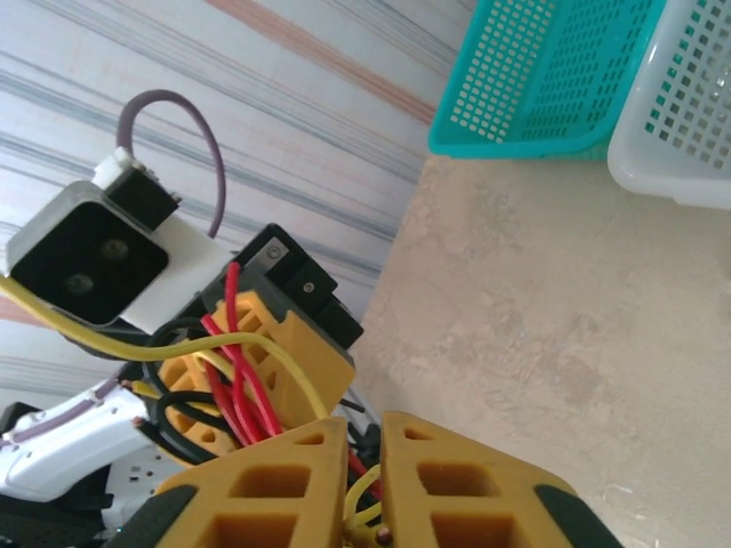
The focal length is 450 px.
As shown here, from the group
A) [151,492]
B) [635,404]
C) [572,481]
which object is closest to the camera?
[635,404]

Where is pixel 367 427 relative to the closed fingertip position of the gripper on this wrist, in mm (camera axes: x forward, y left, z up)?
(572, -6, -198)

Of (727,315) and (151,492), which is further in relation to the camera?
(151,492)

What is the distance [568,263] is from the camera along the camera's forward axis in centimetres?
46.3

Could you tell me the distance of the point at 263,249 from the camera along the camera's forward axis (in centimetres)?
20.8

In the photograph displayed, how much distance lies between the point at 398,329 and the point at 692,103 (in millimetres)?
459

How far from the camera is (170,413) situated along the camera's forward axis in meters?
0.15

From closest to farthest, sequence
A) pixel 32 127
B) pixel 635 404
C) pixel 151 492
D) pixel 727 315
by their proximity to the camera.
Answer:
pixel 727 315
pixel 635 404
pixel 151 492
pixel 32 127

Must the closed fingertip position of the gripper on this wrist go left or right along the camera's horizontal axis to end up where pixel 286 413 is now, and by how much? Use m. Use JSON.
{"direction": "left", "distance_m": 0.023}

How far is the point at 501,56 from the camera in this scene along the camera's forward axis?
0.56 meters

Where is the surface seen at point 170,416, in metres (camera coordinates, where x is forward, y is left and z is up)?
(0.152, 0.065, -0.049)

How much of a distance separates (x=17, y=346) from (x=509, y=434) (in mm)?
705

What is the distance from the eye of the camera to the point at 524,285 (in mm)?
503

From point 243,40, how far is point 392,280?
0.43 meters

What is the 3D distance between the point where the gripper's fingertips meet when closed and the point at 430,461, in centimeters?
2.5

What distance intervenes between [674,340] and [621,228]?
4.58 inches

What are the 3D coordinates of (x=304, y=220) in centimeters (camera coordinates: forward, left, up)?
(77.6, 10.1, 8.7)

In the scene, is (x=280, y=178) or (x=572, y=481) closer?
(x=572, y=481)

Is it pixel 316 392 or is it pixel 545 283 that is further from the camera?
pixel 545 283

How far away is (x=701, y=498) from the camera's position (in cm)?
31.4

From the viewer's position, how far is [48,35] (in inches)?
22.54

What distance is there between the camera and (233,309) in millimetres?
158

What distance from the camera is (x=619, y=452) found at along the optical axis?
36.8 cm

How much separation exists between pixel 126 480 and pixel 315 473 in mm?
463

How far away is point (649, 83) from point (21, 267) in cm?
39.2

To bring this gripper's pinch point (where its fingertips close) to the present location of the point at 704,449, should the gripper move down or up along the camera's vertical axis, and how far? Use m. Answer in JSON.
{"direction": "down", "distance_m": 0.094}

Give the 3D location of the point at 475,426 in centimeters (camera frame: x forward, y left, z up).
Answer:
(50.6, -12.7, -17.5)
